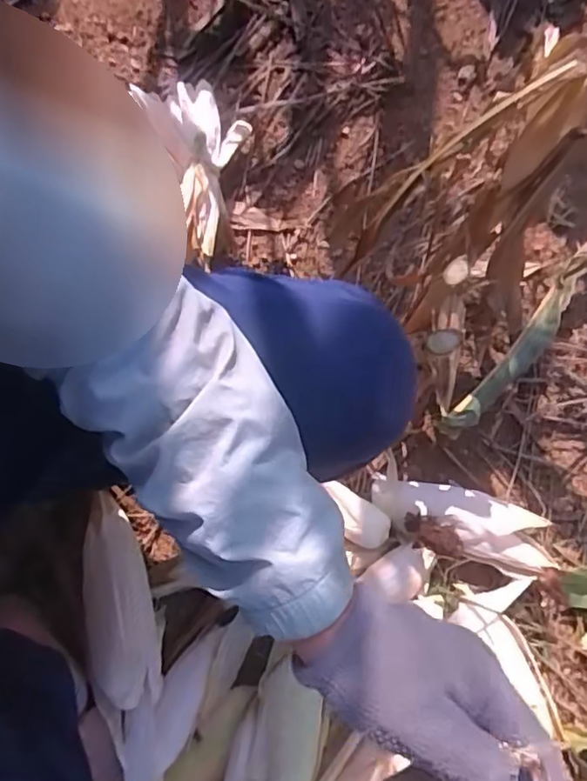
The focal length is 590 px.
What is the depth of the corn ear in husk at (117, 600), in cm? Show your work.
Opposite edges: (110, 495), (126, 711)
True size: about 22.9 cm
Size in the image = sqrt((126 - 110)^2 + (711 - 495)^2) = 217 px
Distance from the camera = focal length * true size / size in the image = 590 * 22.9 / 217 = 62.3 cm
